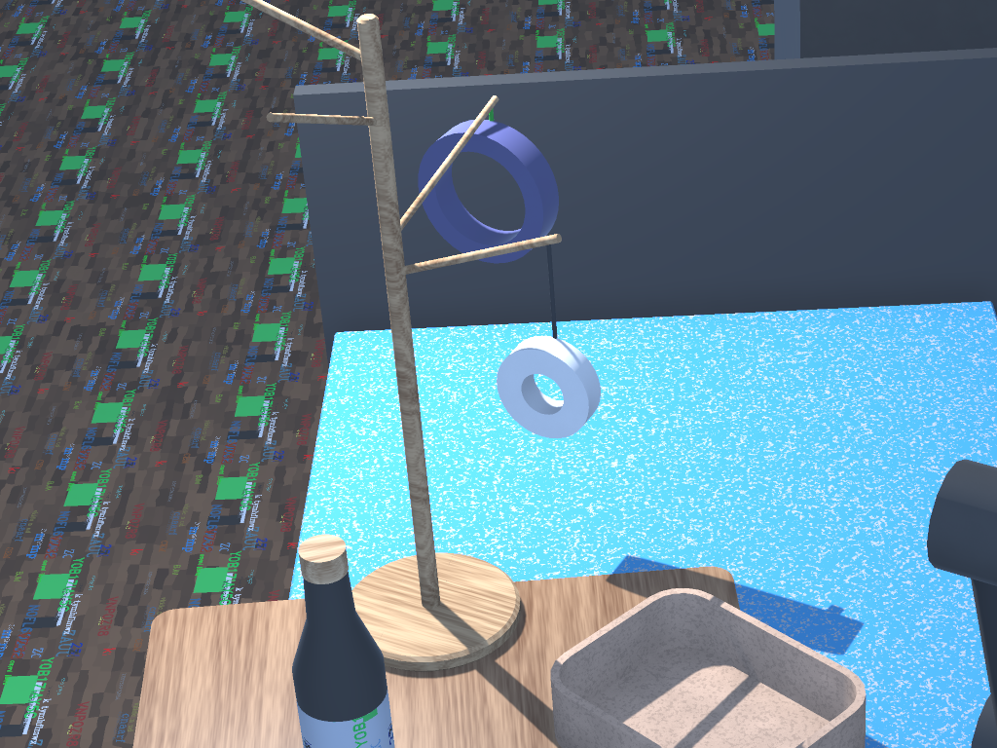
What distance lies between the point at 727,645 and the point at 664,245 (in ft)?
1.688

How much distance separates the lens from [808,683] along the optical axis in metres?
1.615

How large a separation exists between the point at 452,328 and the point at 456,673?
1.652 feet

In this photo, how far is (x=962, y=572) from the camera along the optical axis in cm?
115.7

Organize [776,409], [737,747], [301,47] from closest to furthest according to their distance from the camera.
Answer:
[737,747] → [776,409] → [301,47]

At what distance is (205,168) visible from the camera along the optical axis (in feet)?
15.094

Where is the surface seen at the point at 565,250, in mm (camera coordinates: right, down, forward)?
(60, -112, 2082)

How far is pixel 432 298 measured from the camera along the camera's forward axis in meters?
2.112

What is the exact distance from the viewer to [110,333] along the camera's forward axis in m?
4.060

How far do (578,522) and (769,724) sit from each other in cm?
29.2

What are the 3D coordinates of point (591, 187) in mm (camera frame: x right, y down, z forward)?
(83, -166, 2047)

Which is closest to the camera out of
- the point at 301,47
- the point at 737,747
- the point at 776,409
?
the point at 737,747

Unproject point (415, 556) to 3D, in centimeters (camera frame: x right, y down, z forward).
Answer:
(-6.5, 14.3, 179.9)

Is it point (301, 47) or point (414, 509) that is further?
point (301, 47)

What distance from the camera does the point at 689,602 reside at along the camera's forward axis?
1.674 m

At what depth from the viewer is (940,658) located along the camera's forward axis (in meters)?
1.670

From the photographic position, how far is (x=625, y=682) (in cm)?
166.7

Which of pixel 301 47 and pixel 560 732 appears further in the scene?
pixel 301 47

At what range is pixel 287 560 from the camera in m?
3.440

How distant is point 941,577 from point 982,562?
2.043 ft

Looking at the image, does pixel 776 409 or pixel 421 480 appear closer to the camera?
pixel 421 480

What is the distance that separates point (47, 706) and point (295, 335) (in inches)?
39.91

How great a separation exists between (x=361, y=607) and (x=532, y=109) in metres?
0.502
